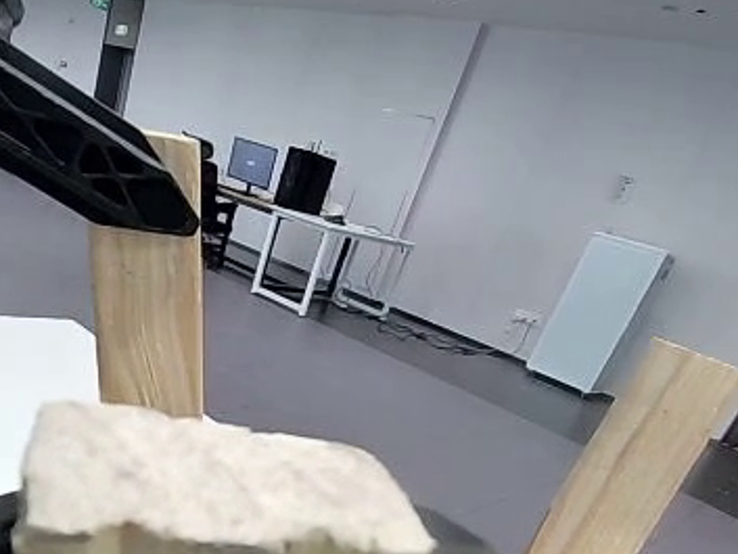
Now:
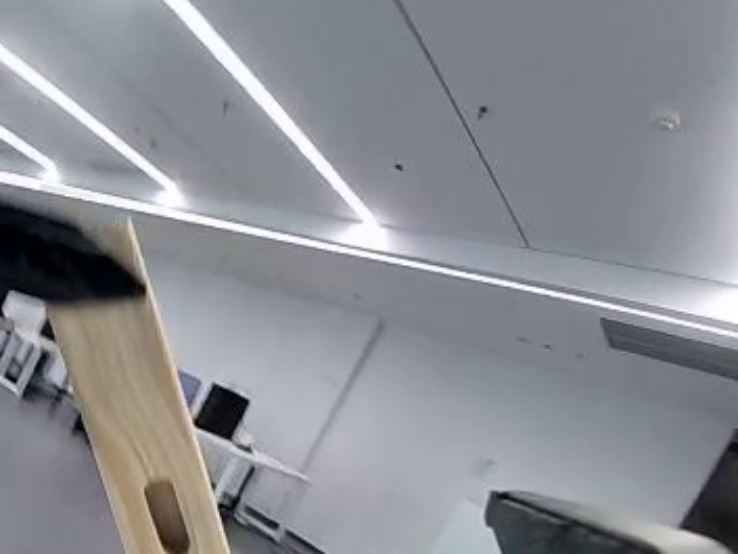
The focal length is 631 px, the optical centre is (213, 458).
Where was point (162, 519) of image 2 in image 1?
moved
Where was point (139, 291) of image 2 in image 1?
moved
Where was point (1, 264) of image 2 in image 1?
moved
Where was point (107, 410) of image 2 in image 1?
moved
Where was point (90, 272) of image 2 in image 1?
moved
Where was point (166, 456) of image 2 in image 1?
moved
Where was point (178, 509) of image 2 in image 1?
moved
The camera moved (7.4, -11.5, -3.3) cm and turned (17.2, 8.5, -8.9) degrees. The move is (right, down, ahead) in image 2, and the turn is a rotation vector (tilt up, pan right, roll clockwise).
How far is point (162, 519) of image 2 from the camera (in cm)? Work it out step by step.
Same point in image 1: it moved, so can't triangulate
Depth ≈ 21.4 cm
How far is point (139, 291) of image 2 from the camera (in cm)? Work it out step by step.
Same point in image 1: it moved, so can't triangulate
Depth ≈ 20.3 cm
